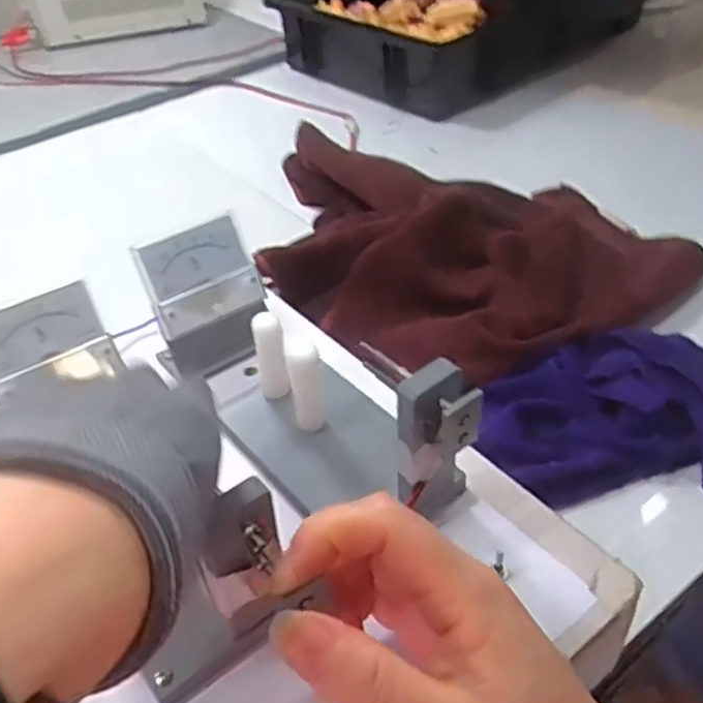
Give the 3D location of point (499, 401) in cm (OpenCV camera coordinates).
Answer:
(9.4, 3.1, 47.3)

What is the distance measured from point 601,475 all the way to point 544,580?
142mm

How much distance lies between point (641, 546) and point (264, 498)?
25.5 cm

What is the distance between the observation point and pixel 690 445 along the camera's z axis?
0.46 m

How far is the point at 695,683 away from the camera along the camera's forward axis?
2.767 ft

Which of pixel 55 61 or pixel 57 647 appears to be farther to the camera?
pixel 55 61

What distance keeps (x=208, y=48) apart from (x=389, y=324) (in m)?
0.81

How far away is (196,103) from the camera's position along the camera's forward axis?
35.02 inches

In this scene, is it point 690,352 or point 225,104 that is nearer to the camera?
point 690,352

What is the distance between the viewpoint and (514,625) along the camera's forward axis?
23.8 cm

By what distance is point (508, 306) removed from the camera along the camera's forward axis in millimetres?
533

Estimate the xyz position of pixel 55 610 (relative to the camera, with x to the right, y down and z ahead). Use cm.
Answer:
(-5.3, 4.6, 13.0)

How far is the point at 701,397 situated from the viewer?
0.47 meters

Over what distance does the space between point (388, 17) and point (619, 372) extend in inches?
27.33

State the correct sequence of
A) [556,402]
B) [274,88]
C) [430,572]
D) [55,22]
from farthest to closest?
1. [55,22]
2. [274,88]
3. [556,402]
4. [430,572]

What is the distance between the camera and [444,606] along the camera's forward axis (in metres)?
0.24

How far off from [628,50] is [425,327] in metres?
1.00

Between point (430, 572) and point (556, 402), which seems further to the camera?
point (556, 402)

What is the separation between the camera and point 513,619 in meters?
0.24

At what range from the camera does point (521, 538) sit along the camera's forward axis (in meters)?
0.34

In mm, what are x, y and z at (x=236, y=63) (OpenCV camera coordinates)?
(-168, -421, 1052)

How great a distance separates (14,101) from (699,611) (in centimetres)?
106.0

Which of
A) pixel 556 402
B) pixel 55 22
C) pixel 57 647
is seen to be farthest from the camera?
pixel 55 22
